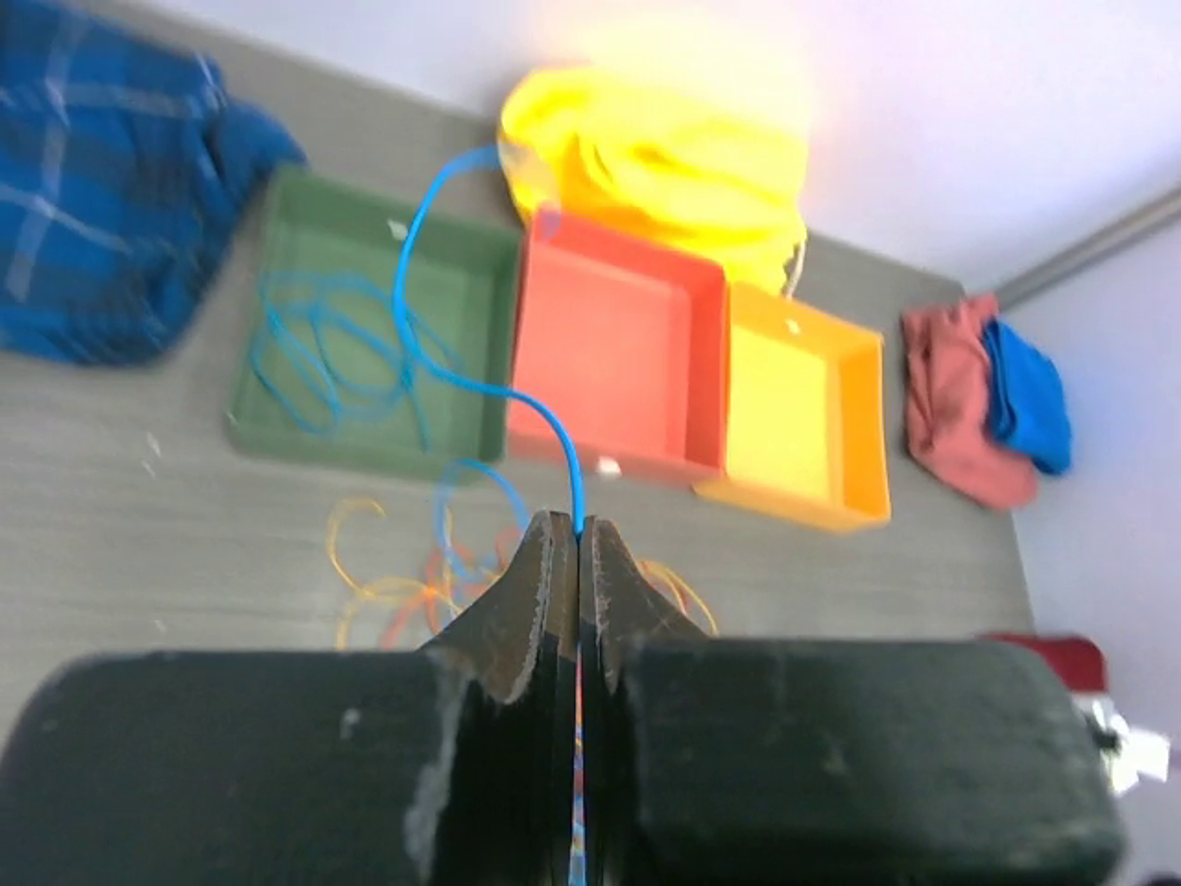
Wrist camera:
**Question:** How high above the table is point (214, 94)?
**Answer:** 64 millimeters

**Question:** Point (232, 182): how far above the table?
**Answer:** 62 millimeters

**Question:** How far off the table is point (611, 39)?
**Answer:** 128 millimeters

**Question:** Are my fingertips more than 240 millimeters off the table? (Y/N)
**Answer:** Y

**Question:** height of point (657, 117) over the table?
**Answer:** 130 millimeters

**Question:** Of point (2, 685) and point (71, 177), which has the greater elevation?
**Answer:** point (71, 177)

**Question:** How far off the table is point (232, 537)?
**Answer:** 0 millimeters

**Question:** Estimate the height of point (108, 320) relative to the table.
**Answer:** 40 millimeters

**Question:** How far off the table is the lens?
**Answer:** 522 millimeters

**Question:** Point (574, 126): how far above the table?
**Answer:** 107 millimeters

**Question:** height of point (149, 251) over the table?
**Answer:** 23 millimeters

